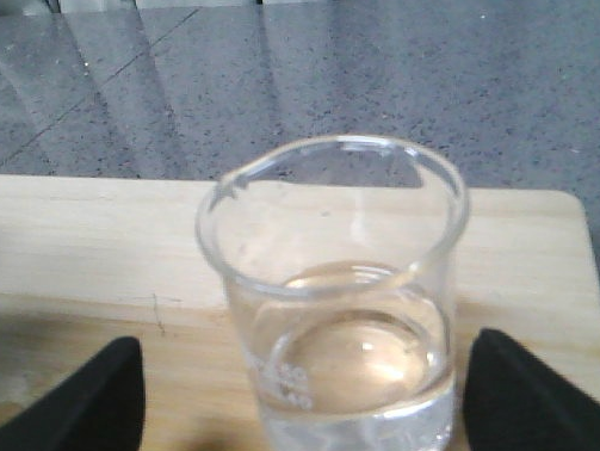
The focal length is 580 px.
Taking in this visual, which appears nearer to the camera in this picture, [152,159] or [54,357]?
[54,357]

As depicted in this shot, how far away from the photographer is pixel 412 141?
0.277 metres

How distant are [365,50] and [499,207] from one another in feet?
0.724

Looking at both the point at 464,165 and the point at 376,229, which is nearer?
the point at 376,229

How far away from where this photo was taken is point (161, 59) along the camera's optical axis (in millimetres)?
423

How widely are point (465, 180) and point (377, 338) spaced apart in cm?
15.7

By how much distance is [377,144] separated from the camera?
0.108 meters

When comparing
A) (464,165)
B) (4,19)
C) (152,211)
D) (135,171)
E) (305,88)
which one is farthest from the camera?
(4,19)

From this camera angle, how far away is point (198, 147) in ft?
0.986

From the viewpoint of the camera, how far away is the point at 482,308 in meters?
0.159

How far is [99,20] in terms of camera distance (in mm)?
528

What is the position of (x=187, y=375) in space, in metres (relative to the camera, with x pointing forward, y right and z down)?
(0.153, -0.029, 0.039)

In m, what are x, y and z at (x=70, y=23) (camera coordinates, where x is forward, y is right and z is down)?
(0.534, -0.207, -0.183)

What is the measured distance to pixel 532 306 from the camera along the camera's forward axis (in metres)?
0.157

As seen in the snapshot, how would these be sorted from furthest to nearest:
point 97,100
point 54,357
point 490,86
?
point 97,100 > point 490,86 > point 54,357

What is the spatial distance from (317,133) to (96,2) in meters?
0.363

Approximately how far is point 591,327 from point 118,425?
0.377 feet

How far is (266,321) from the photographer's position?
0.328 ft

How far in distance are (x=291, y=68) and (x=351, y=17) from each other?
0.101 m

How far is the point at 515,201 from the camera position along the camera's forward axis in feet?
0.641

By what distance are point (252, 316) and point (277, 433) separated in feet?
0.105

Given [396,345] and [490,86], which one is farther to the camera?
[490,86]

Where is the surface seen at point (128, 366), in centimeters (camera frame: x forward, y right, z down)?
(10.4, -3.0, 2.5)
